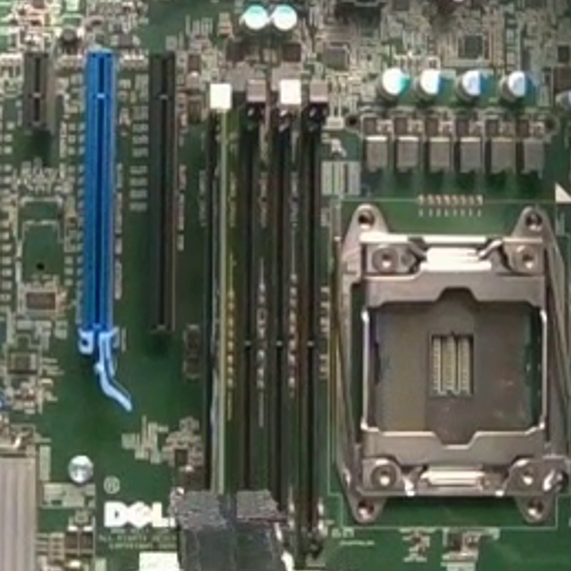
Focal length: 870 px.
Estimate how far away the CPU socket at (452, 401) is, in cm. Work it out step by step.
Actual size ≈ 8.5 cm
Endpoints: (452, 235), (452, 496)
Size in the image = 496 − 235 = 261 px
Distance = focal length × actual size / size in the image = 870 × 8.5 / 261 = 28.3 cm
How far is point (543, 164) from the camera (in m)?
0.292
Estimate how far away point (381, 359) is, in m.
0.287
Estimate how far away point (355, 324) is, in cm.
28.8
